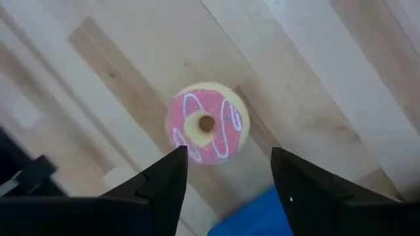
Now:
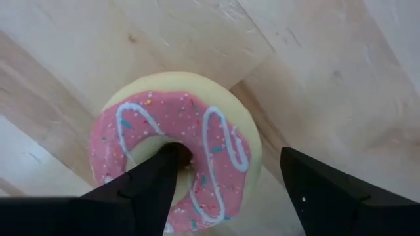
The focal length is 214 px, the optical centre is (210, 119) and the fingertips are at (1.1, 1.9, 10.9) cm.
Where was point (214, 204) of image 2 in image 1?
[223, 148]
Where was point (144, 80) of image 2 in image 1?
[196, 84]
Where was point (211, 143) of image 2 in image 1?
[224, 115]
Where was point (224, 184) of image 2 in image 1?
[229, 137]
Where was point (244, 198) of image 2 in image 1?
[236, 144]
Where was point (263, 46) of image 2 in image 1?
[250, 70]
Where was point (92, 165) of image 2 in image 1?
[167, 121]
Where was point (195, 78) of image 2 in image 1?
[219, 84]
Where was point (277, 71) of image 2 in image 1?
[257, 83]
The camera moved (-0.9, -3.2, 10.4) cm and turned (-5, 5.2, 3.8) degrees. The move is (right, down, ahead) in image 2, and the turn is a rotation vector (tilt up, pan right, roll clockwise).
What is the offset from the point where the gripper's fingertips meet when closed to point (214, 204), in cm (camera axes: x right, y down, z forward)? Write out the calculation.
Match in image 1: (223, 148)
Lens distortion: small
With the camera's turn undone = (223, 148) rotated by (5, -5.2, -3.8) degrees = (205, 129)
Parallax in y = 129 - 204 = -75 px
Pixels from centre = 129 - 119 = 10 px
Depth = (focal length * move down - pixels from centre * move ahead) / parallax = (214 * (-3.2) - 10 * 10.4) / (-75) = (-684.8 - 104) / (-75) = -788.8 / (-75) = 10.5 cm
Right of the camera = (x - centre x) * depth / focal length = (214 - 210) * 10.5 / 214 = 0.2 cm
Down from the camera = (y - centre y) * depth / focal length = (204 - 119) * 10.5 / 214 = 4.2 cm
Offset = (right, down, depth) - fingertips = (0.2, 4.2, 10.5) - (1.1, 1.9, 10.9) = (-0.9, 2.3, -0.4) cm
If I closed now, would that point be between the fingertips? no
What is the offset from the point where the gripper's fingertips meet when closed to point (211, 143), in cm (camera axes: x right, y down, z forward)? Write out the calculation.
Match in image 1: (224, 115)
Lens distortion: small
With the camera's turn undone = (224, 115) rotated by (5, -5.2, -3.8) degrees = (204, 96)
Parallax in y = 96 - 143 = -47 px
Pixels from centre = 96 - 119 = -23 px
Depth = (focal length * move down - pixels from centre * move ahead) / parallax = (214 * (-3.2) - (-23) * 10.4) / (-47) = (-684.8 - (-239.2)) / (-47) = -445.6 / (-47) = 9.5 cm
Right of the camera = (x - centre x) * depth / focal length = (211 - 210) * 9.5 / 214 = 0.0 cm
Down from the camera = (y - centre y) * depth / focal length = (143 - 119) * 9.5 / 214 = 1.1 cm
Offset = (right, down, depth) - fingertips = (0.0, 1.1, 9.5) - (1.1, 1.9, 10.9) = (-1.1, -0.8, -1.4) cm
If I closed now, would that point be between the fingertips? maybe
